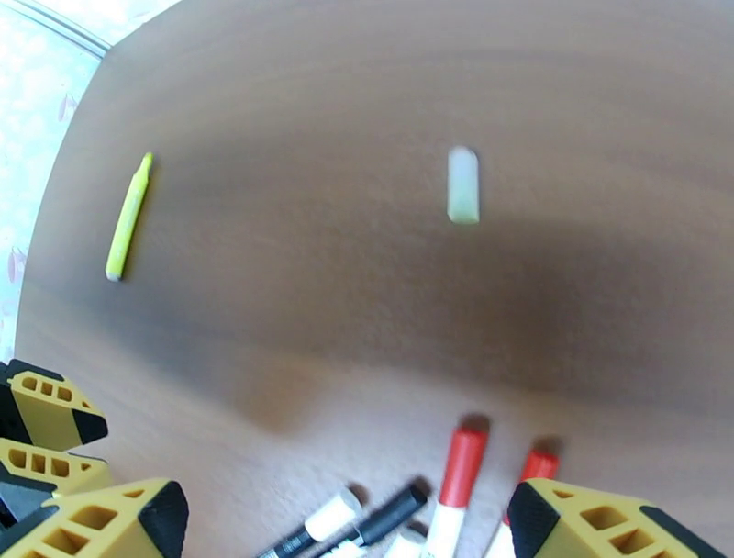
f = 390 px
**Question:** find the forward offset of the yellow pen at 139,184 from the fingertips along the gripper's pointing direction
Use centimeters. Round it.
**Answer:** 26 cm

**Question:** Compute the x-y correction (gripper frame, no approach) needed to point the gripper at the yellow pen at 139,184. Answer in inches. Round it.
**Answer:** left: 8 in; up: 2 in

